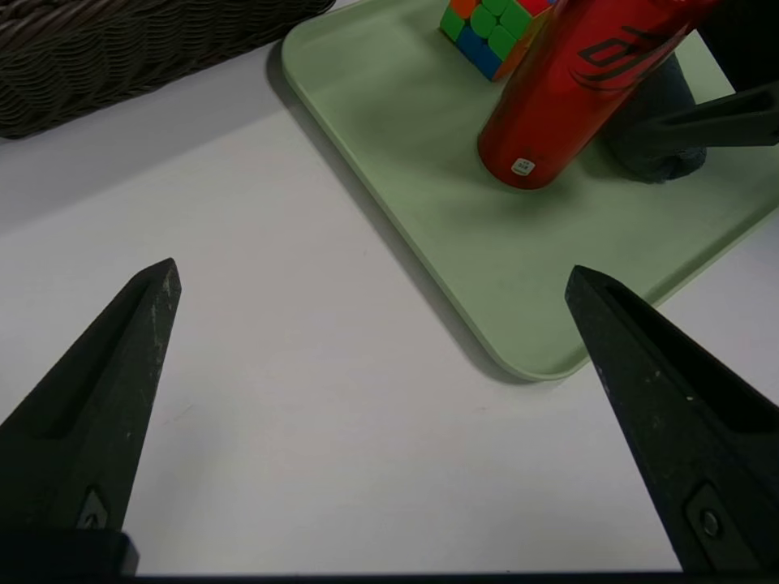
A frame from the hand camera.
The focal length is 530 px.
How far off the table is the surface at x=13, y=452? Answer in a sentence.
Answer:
Its height is 18.5 cm.
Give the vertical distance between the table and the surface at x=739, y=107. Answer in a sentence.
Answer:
It's 11.6 cm up.
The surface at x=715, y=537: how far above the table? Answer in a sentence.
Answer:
It's 18.9 cm up.
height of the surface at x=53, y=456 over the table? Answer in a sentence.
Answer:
Its height is 18.6 cm.
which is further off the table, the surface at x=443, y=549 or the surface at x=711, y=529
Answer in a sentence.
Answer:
The surface at x=711, y=529 is higher.
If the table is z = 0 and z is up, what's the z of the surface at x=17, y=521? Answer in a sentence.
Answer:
It's 19.2 cm up.
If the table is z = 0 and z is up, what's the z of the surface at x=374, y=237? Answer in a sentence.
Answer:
Its height is 0.0 cm.
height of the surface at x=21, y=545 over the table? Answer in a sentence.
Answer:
Its height is 19.6 cm.
